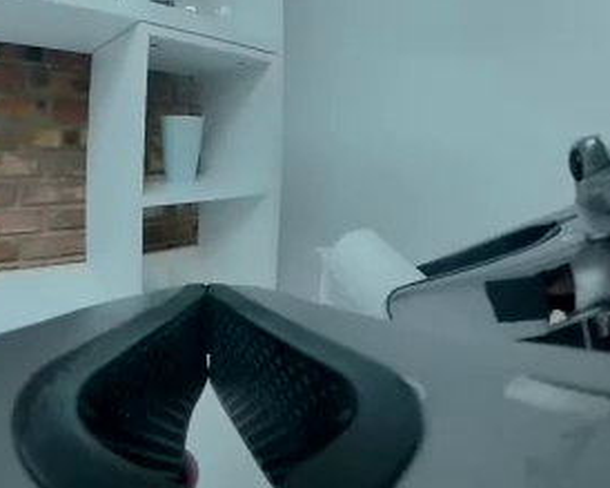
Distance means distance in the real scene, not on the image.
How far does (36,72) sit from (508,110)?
1011 millimetres

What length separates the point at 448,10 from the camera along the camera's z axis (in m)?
0.668

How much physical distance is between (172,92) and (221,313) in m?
0.787

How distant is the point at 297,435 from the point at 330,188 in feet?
2.985

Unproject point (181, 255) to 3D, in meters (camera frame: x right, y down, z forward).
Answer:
(-0.282, 0.036, 0.764)

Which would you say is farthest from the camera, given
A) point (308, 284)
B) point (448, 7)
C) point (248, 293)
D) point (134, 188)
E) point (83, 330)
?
point (308, 284)

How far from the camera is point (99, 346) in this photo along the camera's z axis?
0.236 feet

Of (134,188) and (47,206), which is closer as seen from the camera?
(134,188)

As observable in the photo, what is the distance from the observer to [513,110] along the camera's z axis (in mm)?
674

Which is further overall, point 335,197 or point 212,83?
point 335,197

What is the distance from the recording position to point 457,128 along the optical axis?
0.749 m

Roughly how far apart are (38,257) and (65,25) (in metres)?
0.492

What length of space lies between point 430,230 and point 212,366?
2.647ft

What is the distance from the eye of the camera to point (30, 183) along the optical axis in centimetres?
52.7

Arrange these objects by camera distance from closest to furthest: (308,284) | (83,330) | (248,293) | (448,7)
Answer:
(83,330) → (248,293) → (448,7) → (308,284)

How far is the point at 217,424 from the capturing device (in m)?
0.413

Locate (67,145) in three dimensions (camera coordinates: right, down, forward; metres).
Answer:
(-0.489, -0.179, 0.565)

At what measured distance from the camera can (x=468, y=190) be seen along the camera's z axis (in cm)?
77.5

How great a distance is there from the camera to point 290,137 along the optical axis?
100.5 centimetres

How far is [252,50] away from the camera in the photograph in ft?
1.663

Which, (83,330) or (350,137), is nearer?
(83,330)

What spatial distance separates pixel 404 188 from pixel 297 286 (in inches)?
18.08

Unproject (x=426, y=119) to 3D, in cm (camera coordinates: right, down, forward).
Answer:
(30.3, -28.2, 78.0)
